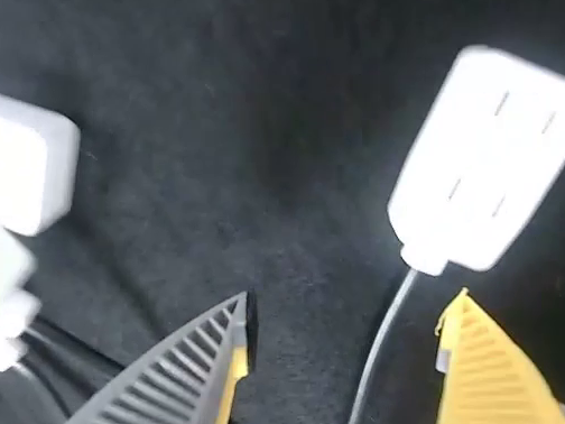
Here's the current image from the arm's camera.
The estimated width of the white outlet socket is 32 mm.
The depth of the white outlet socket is 118 mm.
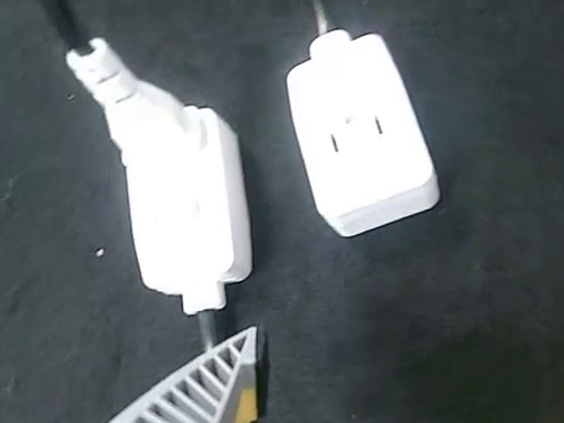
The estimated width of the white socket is 31 mm.
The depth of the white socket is 146 mm.
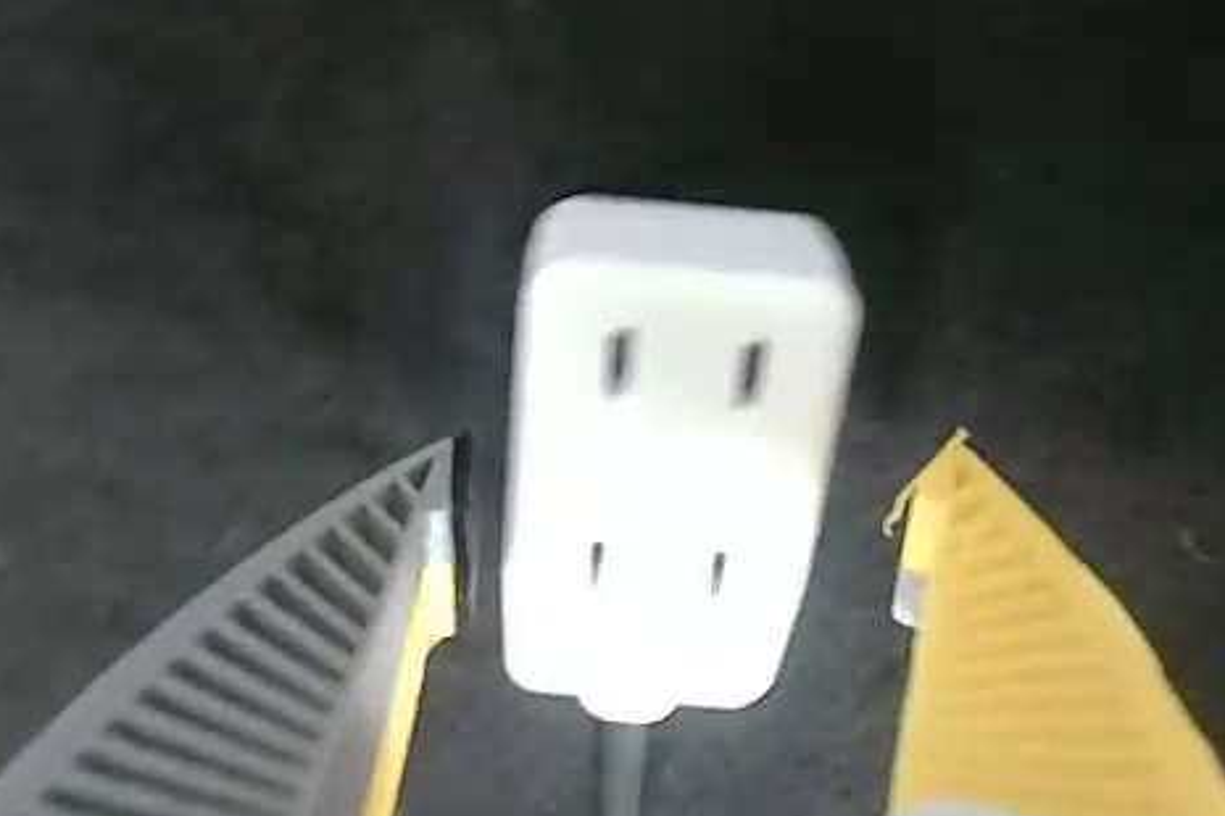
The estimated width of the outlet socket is 31 mm.
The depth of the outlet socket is 110 mm.
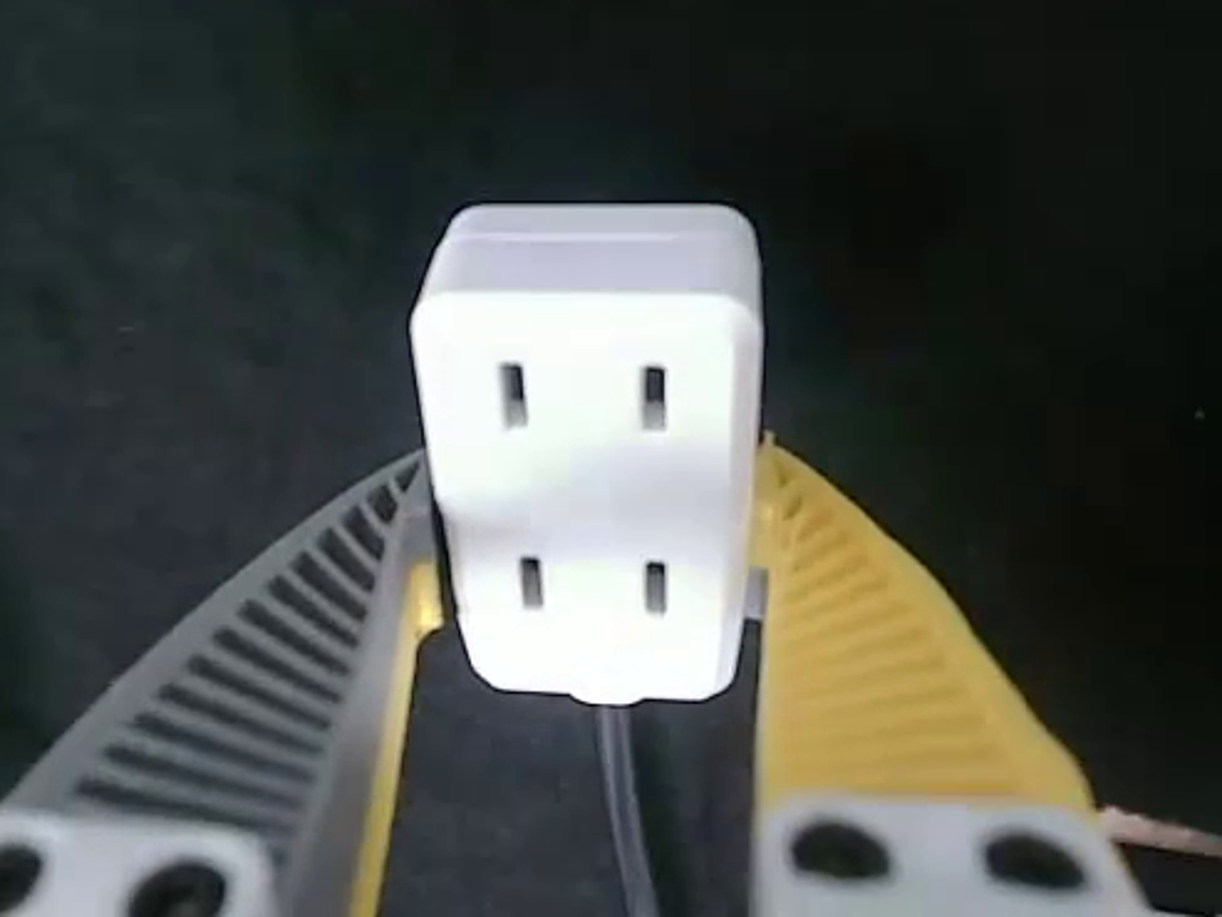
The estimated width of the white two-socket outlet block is 32 mm.
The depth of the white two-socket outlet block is 107 mm.
